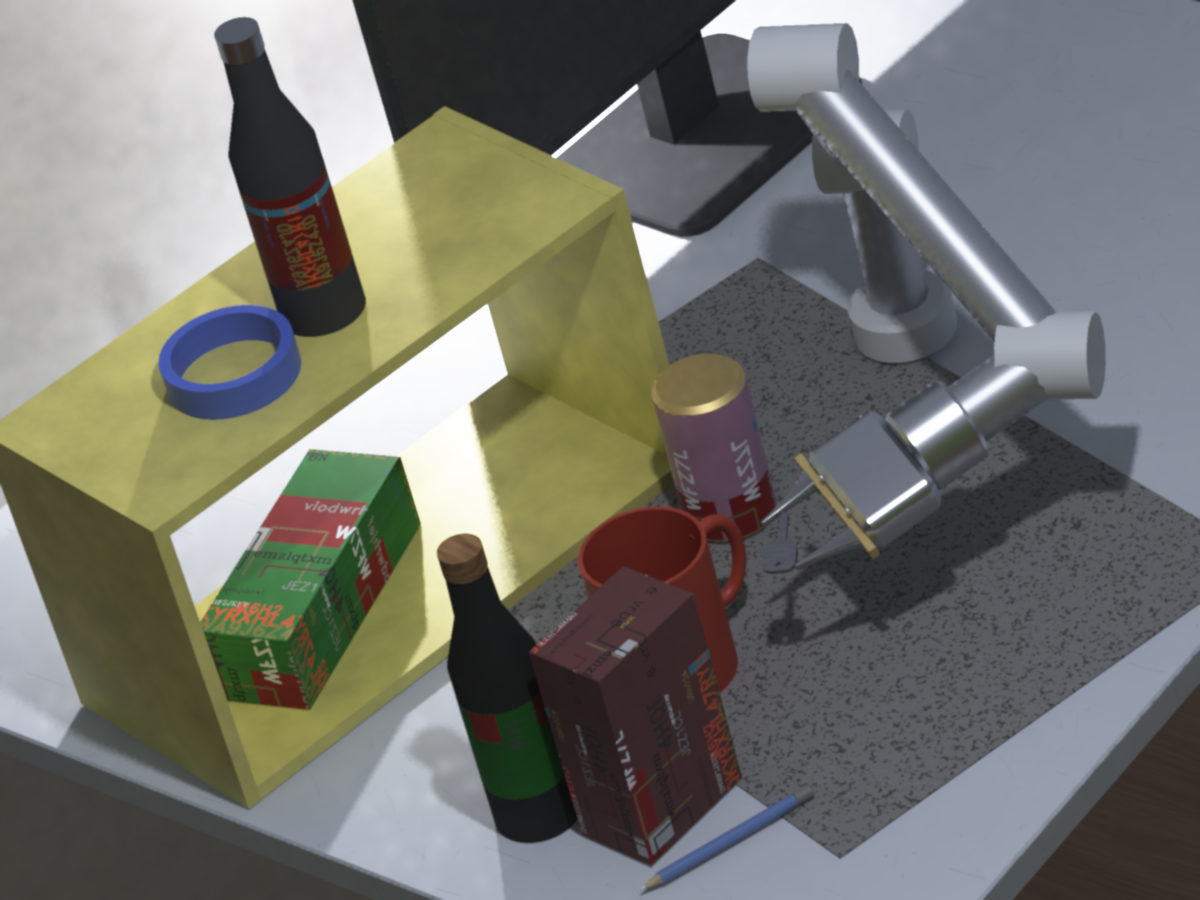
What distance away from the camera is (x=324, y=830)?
346.2cm

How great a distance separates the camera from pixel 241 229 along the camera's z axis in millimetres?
3954

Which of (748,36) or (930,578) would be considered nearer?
(930,578)

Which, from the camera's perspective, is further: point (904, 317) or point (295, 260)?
point (904, 317)

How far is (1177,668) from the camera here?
340.6cm

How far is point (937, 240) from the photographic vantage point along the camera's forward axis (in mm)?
3445

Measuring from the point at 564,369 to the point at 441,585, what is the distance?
20.3 cm

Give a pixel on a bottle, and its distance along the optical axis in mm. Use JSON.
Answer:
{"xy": [502, 701], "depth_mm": 3331}

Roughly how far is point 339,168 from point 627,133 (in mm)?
226

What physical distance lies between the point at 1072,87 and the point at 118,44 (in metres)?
0.729

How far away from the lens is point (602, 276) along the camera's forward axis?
11.805 feet

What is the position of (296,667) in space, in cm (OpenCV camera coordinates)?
(-20.6, 14.8, 351.8)

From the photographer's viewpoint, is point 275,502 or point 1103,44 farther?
point 1103,44

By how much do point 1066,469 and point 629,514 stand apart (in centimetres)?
32.4

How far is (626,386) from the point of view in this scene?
12.021 ft

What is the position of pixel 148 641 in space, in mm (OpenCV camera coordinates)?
(-301, 128, 3457)

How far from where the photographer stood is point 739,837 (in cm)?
336.0

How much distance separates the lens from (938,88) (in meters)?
3.982

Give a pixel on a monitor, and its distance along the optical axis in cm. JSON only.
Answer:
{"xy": [576, 74], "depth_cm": 385.5}
